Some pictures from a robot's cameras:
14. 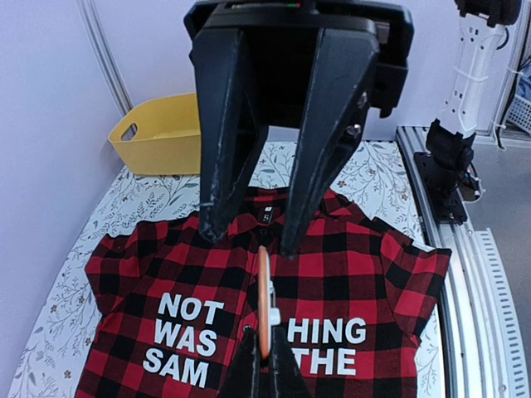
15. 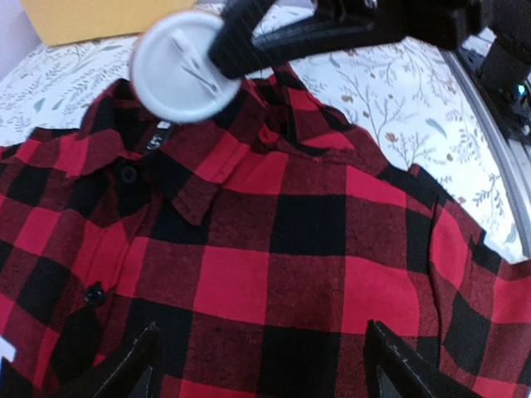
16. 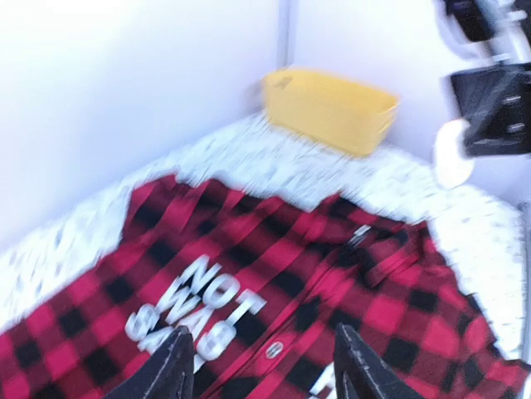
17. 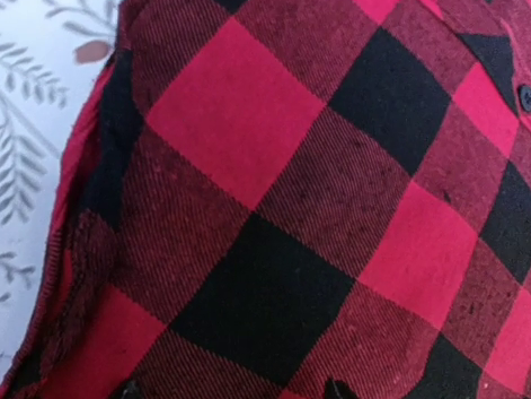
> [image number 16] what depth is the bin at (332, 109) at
About 0.535 m.
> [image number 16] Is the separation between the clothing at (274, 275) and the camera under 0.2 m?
Nope
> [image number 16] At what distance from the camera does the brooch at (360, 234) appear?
It's about 0.394 m away.
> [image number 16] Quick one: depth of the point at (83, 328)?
0.263 m.
